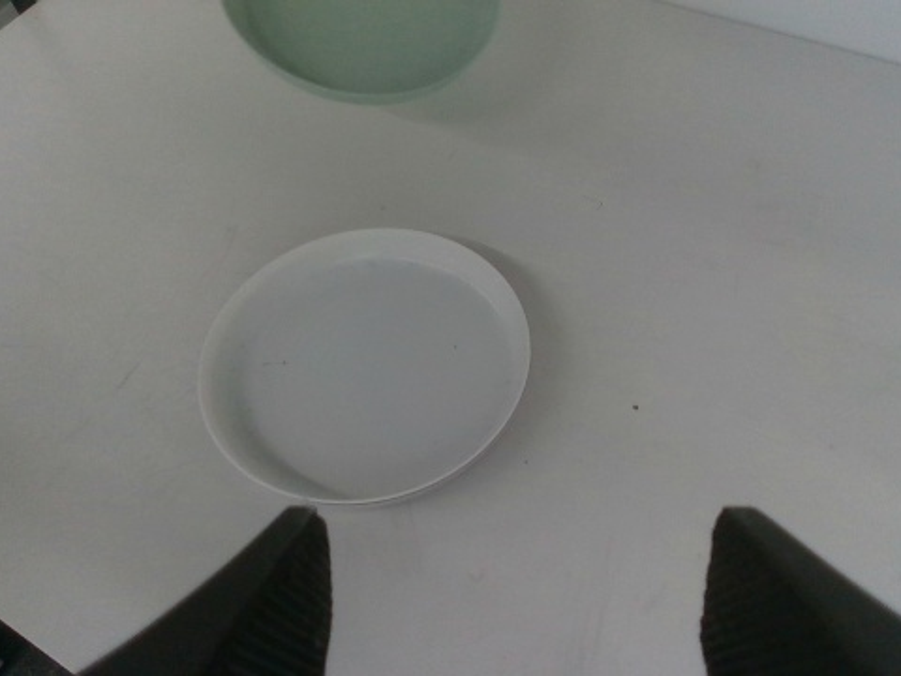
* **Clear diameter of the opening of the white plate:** 176 millimetres
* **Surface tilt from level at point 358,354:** 0 degrees
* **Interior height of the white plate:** 16 millimetres
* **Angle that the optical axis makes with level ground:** 54 degrees
